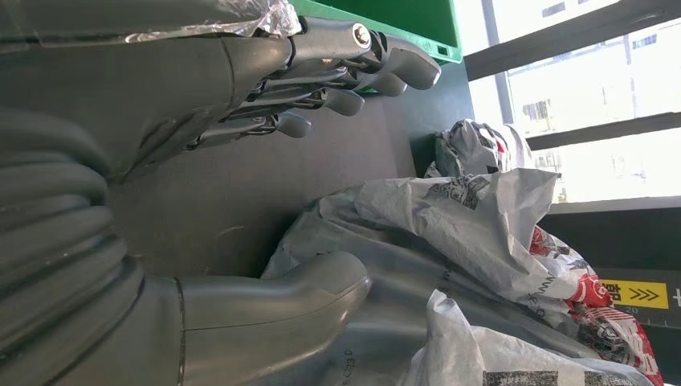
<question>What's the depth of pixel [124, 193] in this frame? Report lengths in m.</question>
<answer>0.183 m</answer>
